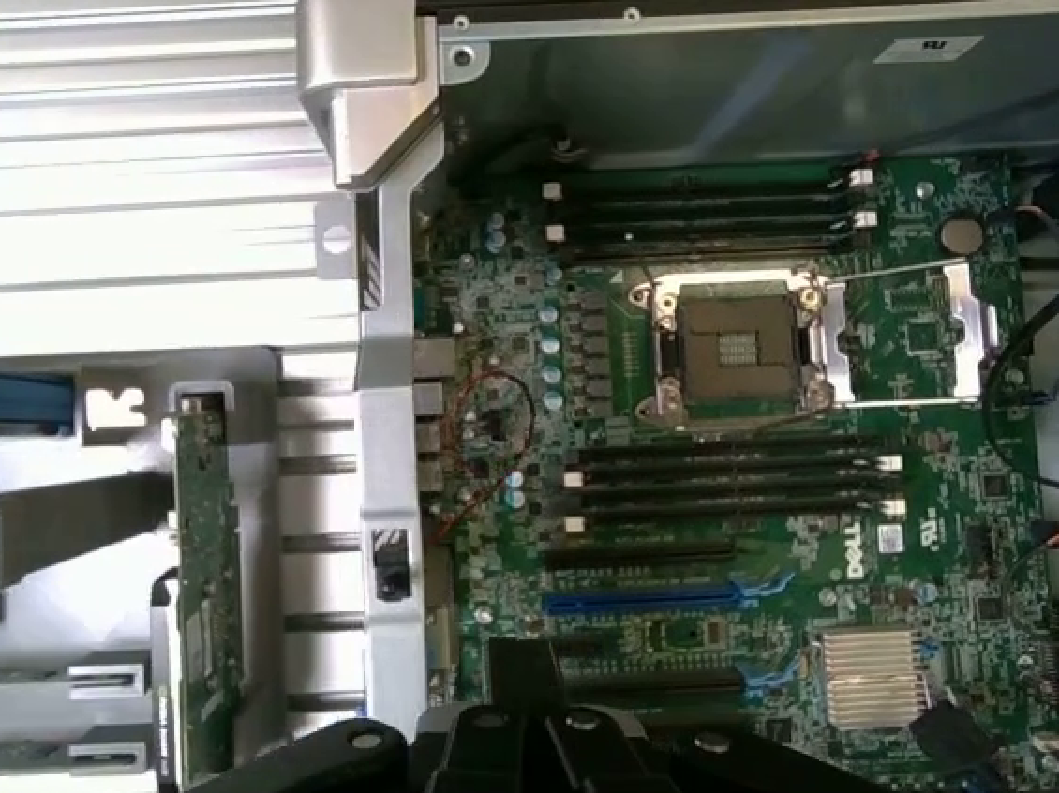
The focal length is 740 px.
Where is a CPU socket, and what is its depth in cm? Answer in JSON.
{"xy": [748, 351], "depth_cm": 36.1}
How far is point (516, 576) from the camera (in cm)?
35.6
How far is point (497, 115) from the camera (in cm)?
28.8
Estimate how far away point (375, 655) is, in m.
0.20
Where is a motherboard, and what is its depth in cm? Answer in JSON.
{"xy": [711, 473], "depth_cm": 35.6}
